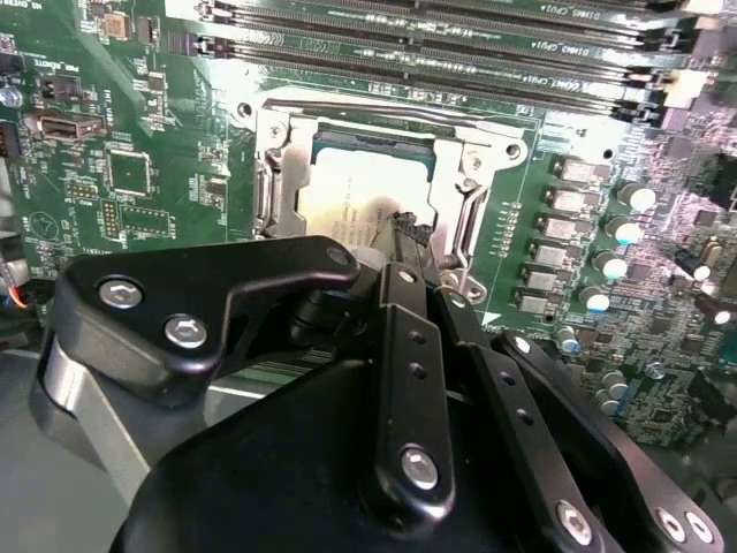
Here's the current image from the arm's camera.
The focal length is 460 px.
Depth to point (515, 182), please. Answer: Roughly 0.161 m.
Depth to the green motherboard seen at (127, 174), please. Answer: Roughly 0.173 m.
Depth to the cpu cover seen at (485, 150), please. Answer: Roughly 0.153 m.
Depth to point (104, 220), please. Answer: Roughly 0.183 m.
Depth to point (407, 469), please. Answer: Roughly 0.062 m.
